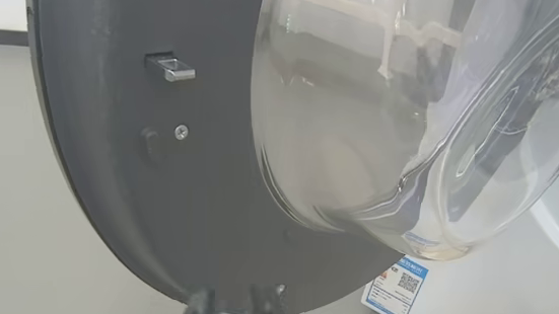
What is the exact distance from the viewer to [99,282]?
2.298 feet

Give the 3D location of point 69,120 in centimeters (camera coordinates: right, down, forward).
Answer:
(-8.6, -1.5, 20.0)

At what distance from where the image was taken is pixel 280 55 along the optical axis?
231 mm

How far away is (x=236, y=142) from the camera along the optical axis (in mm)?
234

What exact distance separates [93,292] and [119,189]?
0.548 meters

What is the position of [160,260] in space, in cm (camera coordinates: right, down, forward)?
(-5.5, 4.9, 22.6)

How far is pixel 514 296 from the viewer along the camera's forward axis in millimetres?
589

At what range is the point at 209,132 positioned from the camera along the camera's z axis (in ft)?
0.728

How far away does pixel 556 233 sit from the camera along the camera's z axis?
1.799 feet

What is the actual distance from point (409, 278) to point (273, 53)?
20.29 inches

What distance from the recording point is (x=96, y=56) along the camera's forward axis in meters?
0.187

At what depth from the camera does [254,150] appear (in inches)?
9.61

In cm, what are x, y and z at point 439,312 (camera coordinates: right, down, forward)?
(21.5, 20.9, 65.5)

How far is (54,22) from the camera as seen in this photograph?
0.189 m
